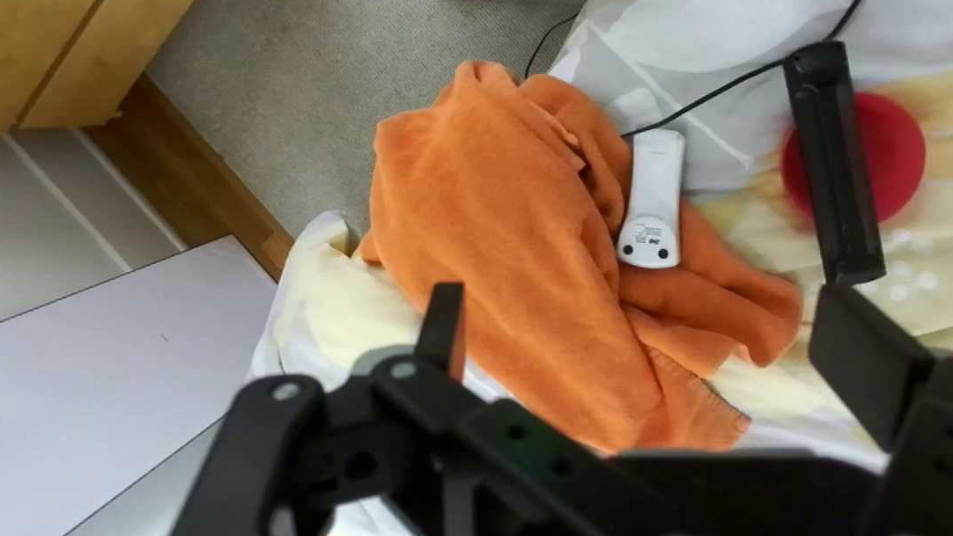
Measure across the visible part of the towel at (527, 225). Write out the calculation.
Actual span: about 52.5 cm
Endpoints: (403, 112), (747, 426)
Span in pixels = sqrt((747 - 403)^2 + (426 - 112)^2) = 466 px
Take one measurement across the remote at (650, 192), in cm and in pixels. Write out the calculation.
Actual span: about 13.2 cm
Endpoints: (648, 267), (653, 129)
Span in pixels = sqrt((653 - 648)^2 + (267 - 129)^2) = 138 px
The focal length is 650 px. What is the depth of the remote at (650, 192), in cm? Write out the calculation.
Distance = focal length * actual span / span in pixels = 650 * 13.2 / 138 = 62.2 cm
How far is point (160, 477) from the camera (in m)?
1.094
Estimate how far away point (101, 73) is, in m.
1.400
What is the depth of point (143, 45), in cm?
142.4
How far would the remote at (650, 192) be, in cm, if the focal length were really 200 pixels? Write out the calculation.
Distance = focal length * actual span / span in pixels = 200 * 13.2 / 138 = 19.1 cm
